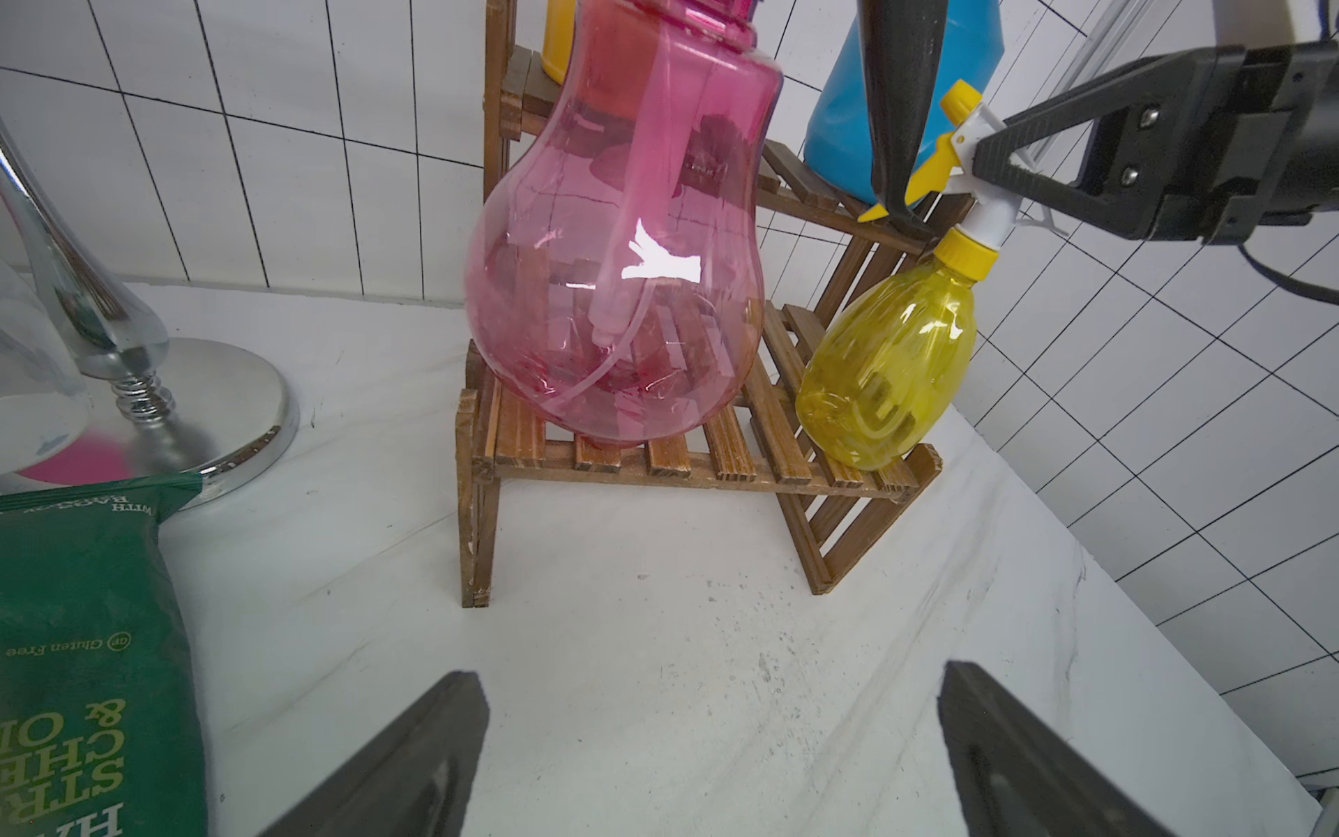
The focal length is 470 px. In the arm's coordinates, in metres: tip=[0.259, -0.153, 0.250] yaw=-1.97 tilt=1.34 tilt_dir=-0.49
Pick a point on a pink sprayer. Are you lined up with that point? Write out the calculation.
Pink sprayer: at (616, 271)
Spot straight below the gripper: below the picture
Error right in the picture ≈ -0.035 m
Error up in the picture ≈ 0.142 m
Picture right, in the arm's axes = (cos(yaw), sin(yaw)) = (cos(-1.97), sin(-1.97)) = (-0.389, -0.921)
Picture up, in the arm's axes = (-sin(yaw), cos(yaw)) = (0.921, -0.389)
Move = error right × picture right + error up × picture up = -0.035 × (-0.389, -0.921) + 0.142 × (0.921, -0.389) = (0.144, -0.023) m
New position = tip + move = (0.259, -0.153) + (0.144, -0.023) = (0.403, -0.176) m
Distance to move = √(0.144² + (-0.023)²) = 0.146 m
Lined up (within 0.02 m)? 0.146 ≥ 0.02, so no
